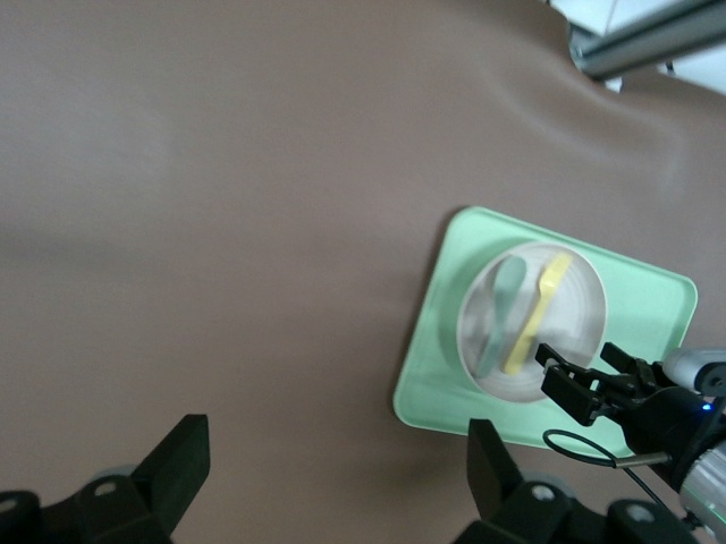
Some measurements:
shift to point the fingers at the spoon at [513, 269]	Right: 0.18 metres, up: 0.04 metres.
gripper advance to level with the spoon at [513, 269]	0.35 metres.
